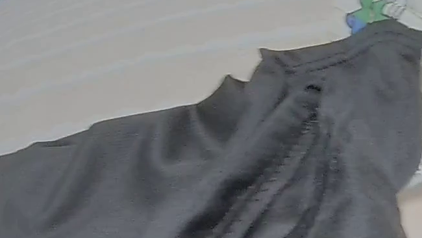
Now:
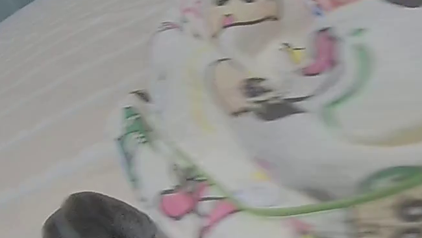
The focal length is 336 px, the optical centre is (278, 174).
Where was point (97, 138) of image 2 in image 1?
[289, 24]
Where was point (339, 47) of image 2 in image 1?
out of view
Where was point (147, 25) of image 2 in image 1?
out of view
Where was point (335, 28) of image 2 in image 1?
out of view
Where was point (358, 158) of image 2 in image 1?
out of view
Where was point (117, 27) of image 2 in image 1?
out of view
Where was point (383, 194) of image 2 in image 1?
out of view
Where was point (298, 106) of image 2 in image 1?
out of view
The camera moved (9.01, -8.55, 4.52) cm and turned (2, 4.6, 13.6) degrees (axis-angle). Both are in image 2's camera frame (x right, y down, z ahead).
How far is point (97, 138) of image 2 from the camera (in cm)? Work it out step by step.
Match in image 1: (289, 24)
Lens distortion: too large to triangulate
Estimated depth: about 22.4 cm
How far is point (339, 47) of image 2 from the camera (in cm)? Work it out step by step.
Match in image 1: out of view, so can't triangulate
Estimated depth: about 9.6 cm
